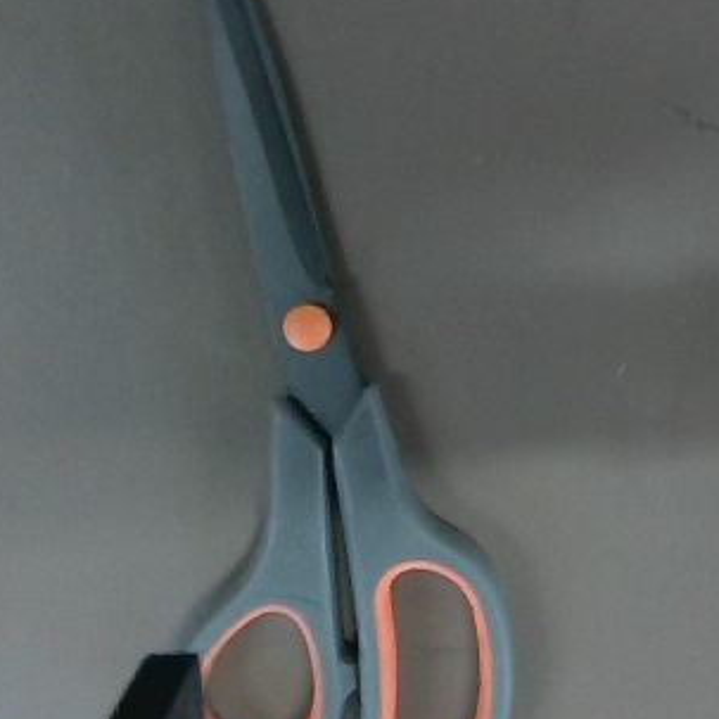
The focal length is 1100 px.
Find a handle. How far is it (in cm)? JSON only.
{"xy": [395, 539], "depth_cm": 23.4}
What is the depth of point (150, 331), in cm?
23.6
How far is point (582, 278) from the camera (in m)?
0.23
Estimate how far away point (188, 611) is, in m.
0.25
